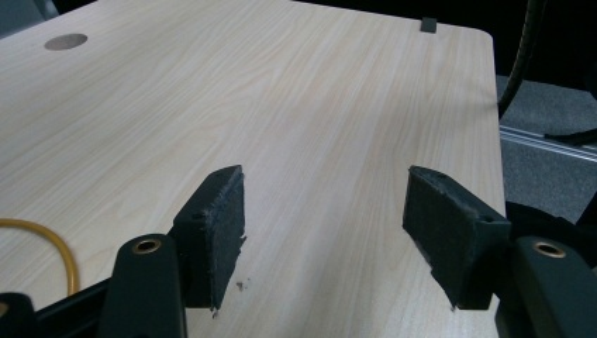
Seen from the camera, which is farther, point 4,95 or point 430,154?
point 4,95

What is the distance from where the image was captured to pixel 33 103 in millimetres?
300

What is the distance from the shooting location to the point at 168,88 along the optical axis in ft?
1.055

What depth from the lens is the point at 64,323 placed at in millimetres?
59

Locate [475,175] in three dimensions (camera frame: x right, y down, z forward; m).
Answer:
(0.140, 0.005, 0.241)

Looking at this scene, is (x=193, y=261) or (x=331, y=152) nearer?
(x=193, y=261)

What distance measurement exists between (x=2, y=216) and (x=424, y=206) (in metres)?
0.270

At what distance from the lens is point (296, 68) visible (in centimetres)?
35.2

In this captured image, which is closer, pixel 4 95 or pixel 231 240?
pixel 231 240

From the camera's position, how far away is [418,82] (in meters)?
0.335

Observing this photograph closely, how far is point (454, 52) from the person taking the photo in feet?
1.259

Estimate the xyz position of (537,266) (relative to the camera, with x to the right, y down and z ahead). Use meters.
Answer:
(0.047, 0.019, 0.059)

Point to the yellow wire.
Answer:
(44, 234)

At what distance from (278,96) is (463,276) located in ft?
0.872

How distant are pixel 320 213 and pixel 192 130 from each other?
14.2 centimetres

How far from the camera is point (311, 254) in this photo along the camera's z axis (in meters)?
0.193

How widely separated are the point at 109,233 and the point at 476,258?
8.42 inches

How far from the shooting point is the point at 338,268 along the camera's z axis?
18.7 centimetres
